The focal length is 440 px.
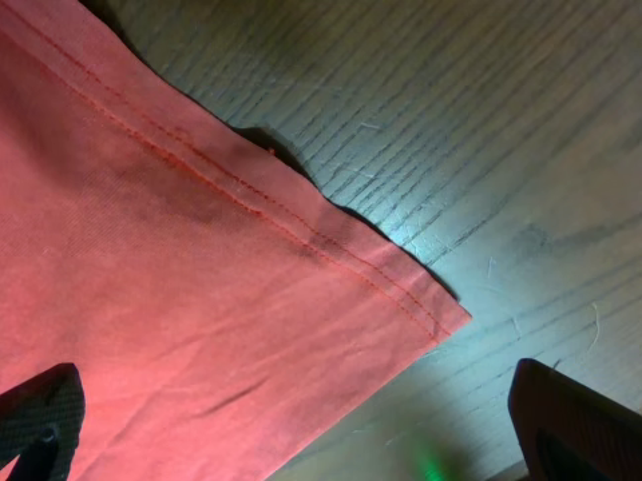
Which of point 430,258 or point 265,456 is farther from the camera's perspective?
point 265,456

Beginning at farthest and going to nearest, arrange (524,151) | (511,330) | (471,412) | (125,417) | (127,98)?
(471,412), (511,330), (125,417), (524,151), (127,98)

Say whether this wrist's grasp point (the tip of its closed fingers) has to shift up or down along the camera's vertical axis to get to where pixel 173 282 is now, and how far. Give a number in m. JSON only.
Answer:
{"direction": "up", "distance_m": 0.019}

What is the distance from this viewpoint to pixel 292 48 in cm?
12.8

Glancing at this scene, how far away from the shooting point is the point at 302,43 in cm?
12.8

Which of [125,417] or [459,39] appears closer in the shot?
[459,39]

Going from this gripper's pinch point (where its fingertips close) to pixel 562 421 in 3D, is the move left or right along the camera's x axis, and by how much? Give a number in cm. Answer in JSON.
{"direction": "right", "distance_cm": 5.0}

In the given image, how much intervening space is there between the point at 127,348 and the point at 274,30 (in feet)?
0.43

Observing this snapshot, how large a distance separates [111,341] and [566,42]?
0.640 ft

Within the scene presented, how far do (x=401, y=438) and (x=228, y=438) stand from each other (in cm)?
9.7

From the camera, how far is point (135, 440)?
0.659 feet

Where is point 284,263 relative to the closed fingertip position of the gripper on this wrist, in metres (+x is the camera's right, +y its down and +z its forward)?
(-0.008, -0.025, 0.072)

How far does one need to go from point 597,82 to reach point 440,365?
0.449 feet

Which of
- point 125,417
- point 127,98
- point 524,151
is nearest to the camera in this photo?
point 127,98

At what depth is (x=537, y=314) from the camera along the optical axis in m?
0.21

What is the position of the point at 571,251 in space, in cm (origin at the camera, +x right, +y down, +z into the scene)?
(10.8, 0.5, 19.5)

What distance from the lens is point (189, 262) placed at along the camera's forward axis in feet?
0.52

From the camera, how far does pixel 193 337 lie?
175mm

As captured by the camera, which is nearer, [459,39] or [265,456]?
[459,39]

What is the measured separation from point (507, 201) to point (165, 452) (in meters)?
0.20

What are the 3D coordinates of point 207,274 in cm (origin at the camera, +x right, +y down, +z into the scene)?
(-4.3, 1.3, 16.1)

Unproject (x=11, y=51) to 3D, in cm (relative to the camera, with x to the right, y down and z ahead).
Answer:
(-8.4, -5.2, 11.2)

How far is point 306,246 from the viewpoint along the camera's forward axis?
0.538 feet

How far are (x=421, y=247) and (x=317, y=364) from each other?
0.234 feet

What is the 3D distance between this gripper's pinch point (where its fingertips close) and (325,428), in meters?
0.14

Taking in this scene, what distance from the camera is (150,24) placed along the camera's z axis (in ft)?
0.38

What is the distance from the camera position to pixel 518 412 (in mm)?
96
